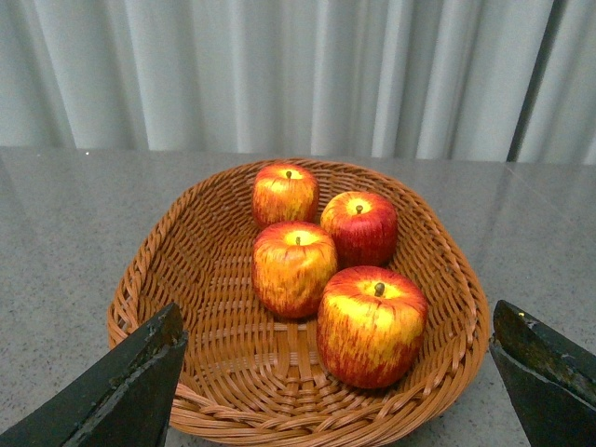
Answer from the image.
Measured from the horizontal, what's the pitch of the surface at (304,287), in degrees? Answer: 82
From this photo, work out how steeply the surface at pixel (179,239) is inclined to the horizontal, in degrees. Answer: 69
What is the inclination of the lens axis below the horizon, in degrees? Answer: 29
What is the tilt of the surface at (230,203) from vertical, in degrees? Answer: 31
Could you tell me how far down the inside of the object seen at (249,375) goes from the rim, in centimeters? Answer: 5.5
